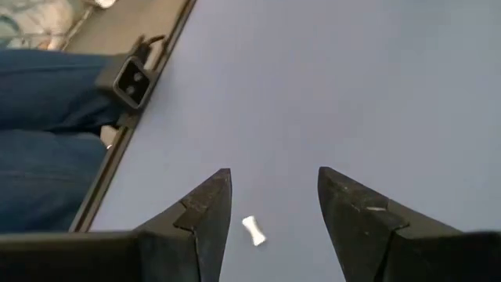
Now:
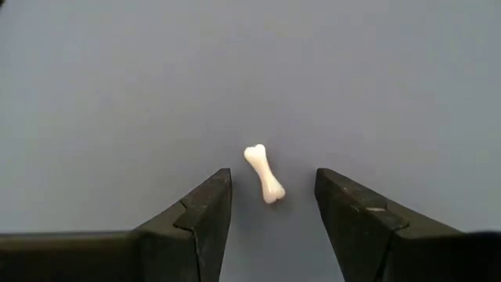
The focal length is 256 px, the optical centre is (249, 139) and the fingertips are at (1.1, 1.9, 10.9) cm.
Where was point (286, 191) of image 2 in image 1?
[265, 238]
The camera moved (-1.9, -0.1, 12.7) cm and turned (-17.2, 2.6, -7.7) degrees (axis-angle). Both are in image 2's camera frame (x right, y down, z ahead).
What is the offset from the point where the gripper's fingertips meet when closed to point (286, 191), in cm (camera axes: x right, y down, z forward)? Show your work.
Same point in image 1: (265, 238)
Lens distortion: small
Without the rotation = (265, 238) rotated by (17.2, -2.6, 7.7) degrees = (245, 157)
Parallax in x = 245 - 286 = -41 px
Pixels from centre = 245 - 249 = -4 px
Depth = (focal length × move right - pixels from centre × move ahead) / parallax = (256 × (-1.9) - (-4) × 12.7) / (-41) = (-486.4 - (-50.8)) / (-41) = -435.6 / (-41) = 10.6 cm
Right of the camera = (x - centre x) × depth / focal length = (286 - 249) × 10.6 / 256 = 1.5 cm
Down from the camera = (y - centre y) × depth / focal length = (191 - 139) × 10.6 / 256 = 2.2 cm
From the fingertips = (right, down, depth) - fingertips = (1.5, 2.2, 10.6) - (1.1, 1.9, 10.9) = (0.4, 0.3, -0.3) cm
Between the fingers? yes
